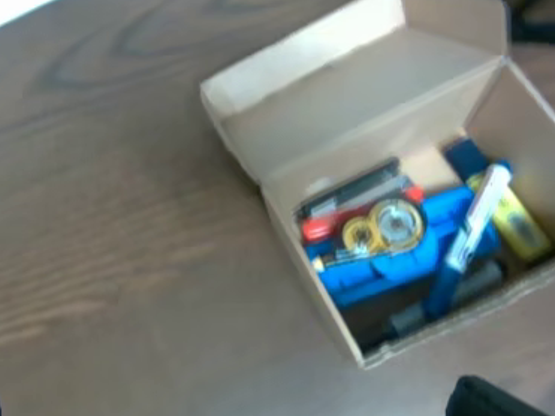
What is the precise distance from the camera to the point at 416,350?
396 mm

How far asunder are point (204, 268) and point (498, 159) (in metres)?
0.258

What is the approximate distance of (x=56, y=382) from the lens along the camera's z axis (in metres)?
0.403

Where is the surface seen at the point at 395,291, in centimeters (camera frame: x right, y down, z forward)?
(9.4, 6.8, 40.7)

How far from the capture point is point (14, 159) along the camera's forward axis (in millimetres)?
474

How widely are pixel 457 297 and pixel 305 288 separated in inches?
4.58

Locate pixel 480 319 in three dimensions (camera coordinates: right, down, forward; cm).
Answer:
(15.9, 8.9, 40.1)

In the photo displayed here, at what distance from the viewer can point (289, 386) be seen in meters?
0.392

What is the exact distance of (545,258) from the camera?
0.399m

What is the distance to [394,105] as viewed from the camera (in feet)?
1.178

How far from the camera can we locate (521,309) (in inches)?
15.83

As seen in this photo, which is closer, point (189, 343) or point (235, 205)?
point (189, 343)

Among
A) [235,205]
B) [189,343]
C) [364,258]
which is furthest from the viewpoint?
[235,205]

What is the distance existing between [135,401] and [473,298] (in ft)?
0.935

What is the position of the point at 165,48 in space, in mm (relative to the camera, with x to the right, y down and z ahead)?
(-117, -166, 501)

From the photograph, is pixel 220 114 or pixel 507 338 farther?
pixel 220 114

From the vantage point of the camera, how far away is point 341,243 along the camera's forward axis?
15.29 inches

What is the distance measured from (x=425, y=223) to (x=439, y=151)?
0.284 feet

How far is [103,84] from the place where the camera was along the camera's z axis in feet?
1.617

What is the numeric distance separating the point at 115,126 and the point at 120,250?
0.425 ft

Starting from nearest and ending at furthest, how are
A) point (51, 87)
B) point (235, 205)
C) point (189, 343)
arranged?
point (189, 343)
point (235, 205)
point (51, 87)

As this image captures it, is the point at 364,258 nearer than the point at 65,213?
Yes

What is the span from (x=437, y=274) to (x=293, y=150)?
0.143m
